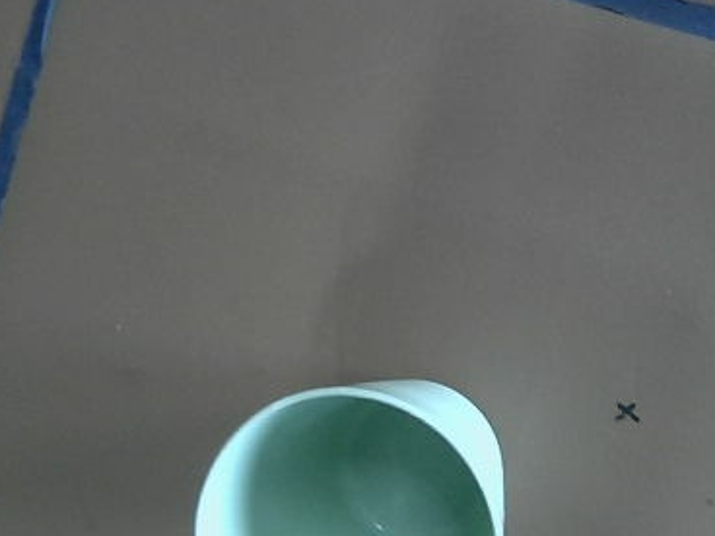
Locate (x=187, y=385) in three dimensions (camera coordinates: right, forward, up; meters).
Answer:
(-0.059, 0.321, -0.041)

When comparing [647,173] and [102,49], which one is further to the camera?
[102,49]

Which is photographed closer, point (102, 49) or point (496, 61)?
point (496, 61)

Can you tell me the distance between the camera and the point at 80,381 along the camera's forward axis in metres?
0.332

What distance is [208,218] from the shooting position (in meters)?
0.317

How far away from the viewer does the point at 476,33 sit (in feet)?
0.947

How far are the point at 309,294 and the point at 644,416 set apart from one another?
0.117m

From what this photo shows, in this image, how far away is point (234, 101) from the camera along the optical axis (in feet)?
1.027

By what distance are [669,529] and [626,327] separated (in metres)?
0.066

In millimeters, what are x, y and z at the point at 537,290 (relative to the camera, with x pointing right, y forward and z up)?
(58, 285, -7)

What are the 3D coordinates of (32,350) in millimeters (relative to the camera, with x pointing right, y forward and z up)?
(-116, 338, -30)

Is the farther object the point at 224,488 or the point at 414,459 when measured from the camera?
the point at 414,459

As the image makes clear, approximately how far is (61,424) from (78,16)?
0.475ft

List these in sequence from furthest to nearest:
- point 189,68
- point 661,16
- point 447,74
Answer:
1. point 189,68
2. point 447,74
3. point 661,16

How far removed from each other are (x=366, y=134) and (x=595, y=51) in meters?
0.079

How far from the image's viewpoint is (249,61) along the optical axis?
31.1 centimetres

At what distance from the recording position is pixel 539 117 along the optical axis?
284mm

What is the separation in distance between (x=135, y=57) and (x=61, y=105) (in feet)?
0.108

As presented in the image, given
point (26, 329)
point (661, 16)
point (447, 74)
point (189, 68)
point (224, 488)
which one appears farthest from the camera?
point (26, 329)

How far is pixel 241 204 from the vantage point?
12.34 inches

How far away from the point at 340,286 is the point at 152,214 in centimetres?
7.2

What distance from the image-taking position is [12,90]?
13.30 inches

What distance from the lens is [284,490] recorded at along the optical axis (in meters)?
0.269
